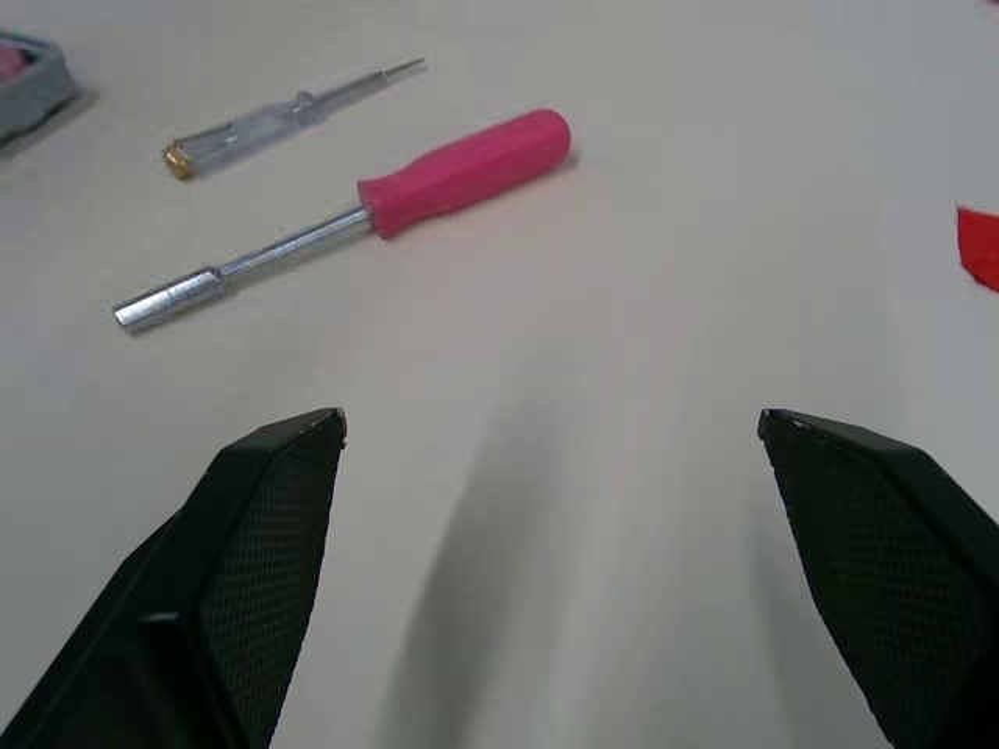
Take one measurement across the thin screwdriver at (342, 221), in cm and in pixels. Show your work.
Actual size ≈ 16.8 cm
Edges: (114, 315), (568, 130)
Size in the image = √((568 − 114)² + (315 − 130)²) = 490 px
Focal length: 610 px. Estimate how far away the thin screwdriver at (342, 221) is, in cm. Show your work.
Distance = focal length × actual size / size in the image = 610 × 16.8 / 490 = 20.9 cm
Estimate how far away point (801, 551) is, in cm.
8.9
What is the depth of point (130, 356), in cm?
18.1
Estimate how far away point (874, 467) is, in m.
0.072
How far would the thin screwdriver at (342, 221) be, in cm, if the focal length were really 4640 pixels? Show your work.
Distance = focal length × actual size / size in the image = 4640 × 16.8 / 490 = 159.1 cm
